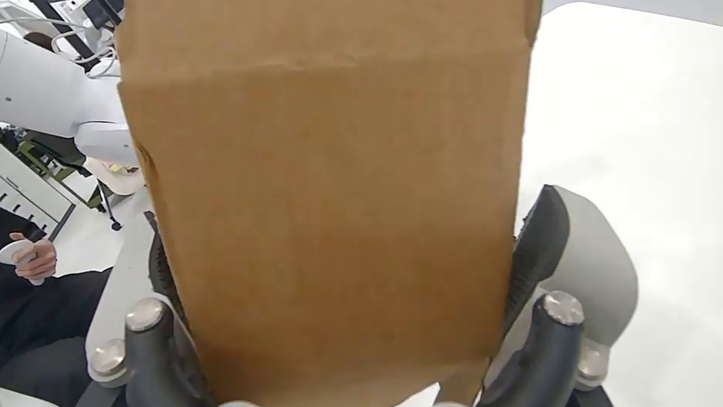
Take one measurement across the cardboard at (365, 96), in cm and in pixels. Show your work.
Real size ≈ 8.0 cm
Opposite edges: (121, 84), (524, 104)
Size in the image = √((524 − 121)² + (104 − 84)²) = 403 px
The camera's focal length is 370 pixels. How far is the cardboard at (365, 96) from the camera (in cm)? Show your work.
Distance from the camera = focal length × real size / size in the image = 370 × 8.0 / 403 = 7.3 cm
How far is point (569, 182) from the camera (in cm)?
37.3
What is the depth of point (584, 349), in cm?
7.6
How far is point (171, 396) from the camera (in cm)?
6.7
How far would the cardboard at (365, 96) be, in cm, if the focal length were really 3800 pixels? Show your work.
Distance from the camera = focal length × real size / size in the image = 3800 × 8.0 / 403 = 75.4 cm
